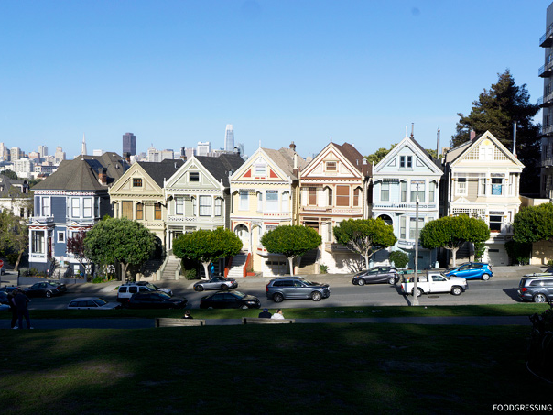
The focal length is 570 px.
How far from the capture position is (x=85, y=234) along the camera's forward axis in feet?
176

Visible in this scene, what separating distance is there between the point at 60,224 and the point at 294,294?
32014mm

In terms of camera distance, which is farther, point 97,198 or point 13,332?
point 97,198

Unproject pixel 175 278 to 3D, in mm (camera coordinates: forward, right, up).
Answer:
(53109, -9534, -6642)

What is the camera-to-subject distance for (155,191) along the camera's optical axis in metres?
57.1

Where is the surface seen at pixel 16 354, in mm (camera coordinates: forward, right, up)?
(17584, -8177, -4599)

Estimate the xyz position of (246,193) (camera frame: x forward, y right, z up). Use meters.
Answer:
(55.14, -2.91, 1.34)

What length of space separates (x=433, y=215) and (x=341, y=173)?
9.27m

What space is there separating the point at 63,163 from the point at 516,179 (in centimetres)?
4705

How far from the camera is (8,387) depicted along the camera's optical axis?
13466 millimetres

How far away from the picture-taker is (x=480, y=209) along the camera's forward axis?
51.1 m

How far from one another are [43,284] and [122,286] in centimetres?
943

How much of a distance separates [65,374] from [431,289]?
27968 mm

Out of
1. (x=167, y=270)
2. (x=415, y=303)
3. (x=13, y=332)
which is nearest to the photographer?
(x=13, y=332)

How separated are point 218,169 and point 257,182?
6.32 metres

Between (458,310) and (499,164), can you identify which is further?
(499,164)

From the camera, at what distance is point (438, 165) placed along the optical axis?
5405cm

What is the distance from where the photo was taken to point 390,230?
49.6 m

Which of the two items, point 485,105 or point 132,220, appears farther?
point 485,105

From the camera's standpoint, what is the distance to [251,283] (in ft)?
159

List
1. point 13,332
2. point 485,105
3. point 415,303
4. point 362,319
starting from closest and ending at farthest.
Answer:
point 13,332
point 362,319
point 415,303
point 485,105

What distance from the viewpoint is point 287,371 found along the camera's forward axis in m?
15.1

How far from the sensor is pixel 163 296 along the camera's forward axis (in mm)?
36779
